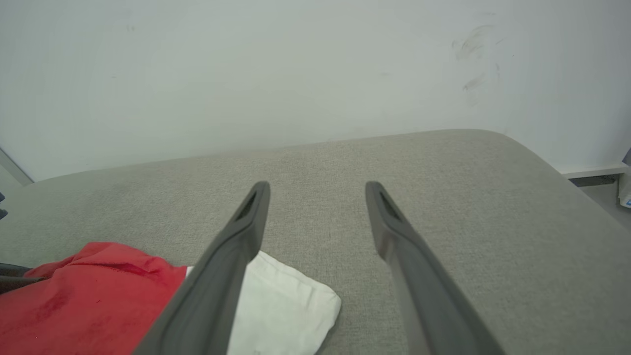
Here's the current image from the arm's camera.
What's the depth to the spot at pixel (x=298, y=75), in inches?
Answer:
21.9 in
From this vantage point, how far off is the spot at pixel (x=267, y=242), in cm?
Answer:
27.2 cm
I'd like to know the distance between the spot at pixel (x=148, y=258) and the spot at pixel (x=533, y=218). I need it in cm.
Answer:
43.4 cm
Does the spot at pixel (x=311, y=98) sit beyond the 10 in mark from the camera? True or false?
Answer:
true
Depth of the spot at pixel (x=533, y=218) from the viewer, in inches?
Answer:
10.2 in
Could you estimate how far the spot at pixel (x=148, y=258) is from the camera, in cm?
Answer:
26.6 cm
